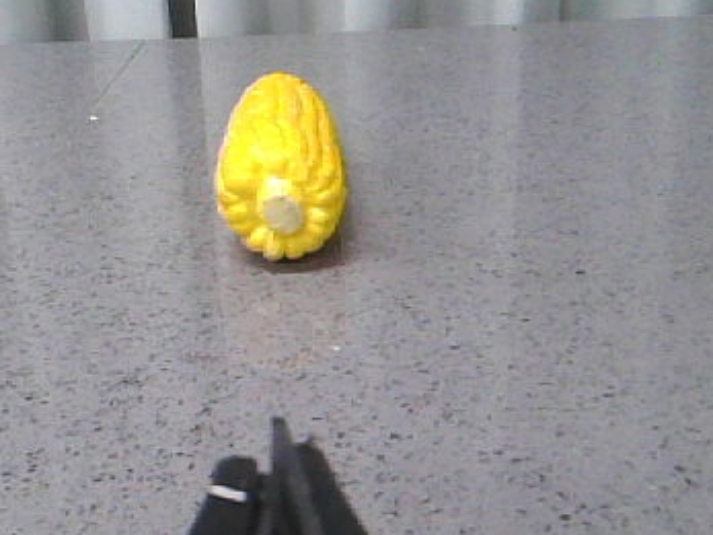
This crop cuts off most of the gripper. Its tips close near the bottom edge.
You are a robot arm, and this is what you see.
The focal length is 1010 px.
How far should the end effector advance along its axis to be level with the corn seen at (278,159)? A rough figure will do. Spell it out.

two hundred sixty-one millimetres

So if I just push forward from here, do I pass within 14 millimetres of the corn seen at (278,159)?

no

